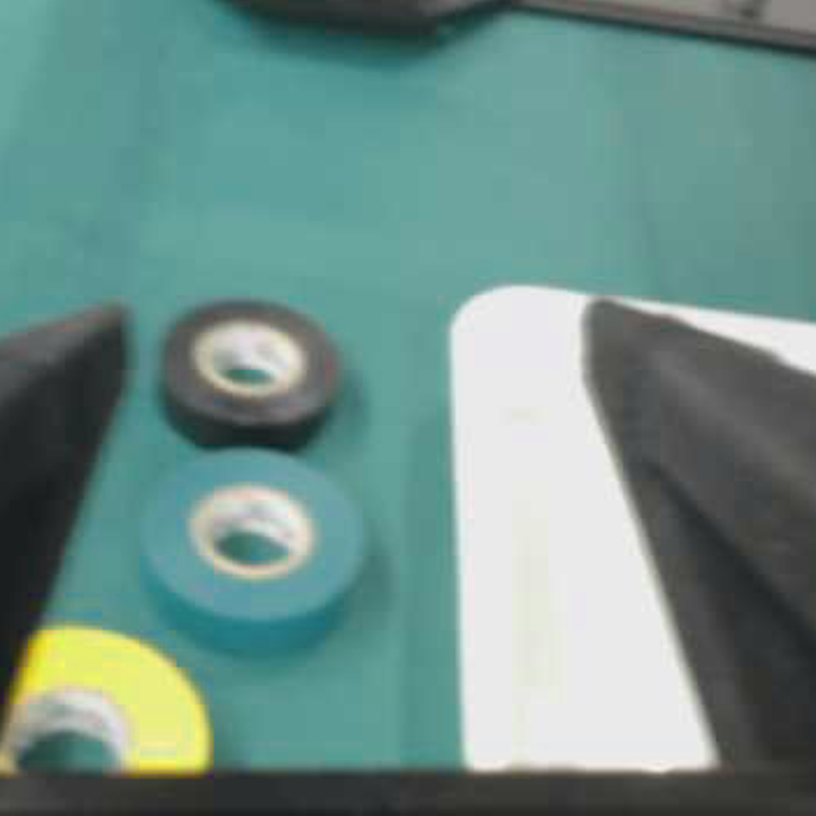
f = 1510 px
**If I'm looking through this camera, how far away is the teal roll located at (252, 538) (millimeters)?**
491 mm

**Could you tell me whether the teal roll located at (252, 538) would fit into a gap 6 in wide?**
yes

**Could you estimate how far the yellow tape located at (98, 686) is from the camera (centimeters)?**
42.0 cm

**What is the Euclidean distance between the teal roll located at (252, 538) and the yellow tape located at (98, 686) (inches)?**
3.3 in

